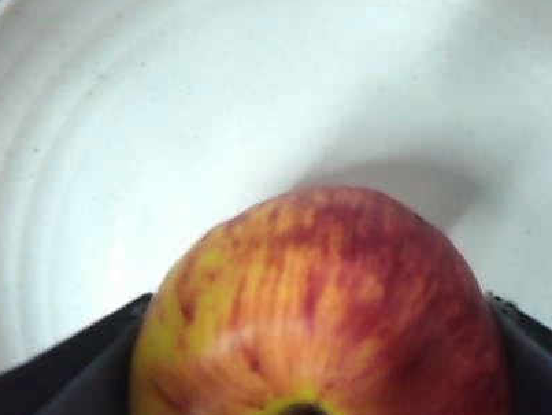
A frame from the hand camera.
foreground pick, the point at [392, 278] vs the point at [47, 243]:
The point at [392, 278]
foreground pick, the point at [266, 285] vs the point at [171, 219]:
The point at [266, 285]
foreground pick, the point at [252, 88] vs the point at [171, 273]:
The point at [171, 273]
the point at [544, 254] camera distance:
145mm
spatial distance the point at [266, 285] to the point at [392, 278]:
19mm
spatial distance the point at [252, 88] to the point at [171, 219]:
39mm
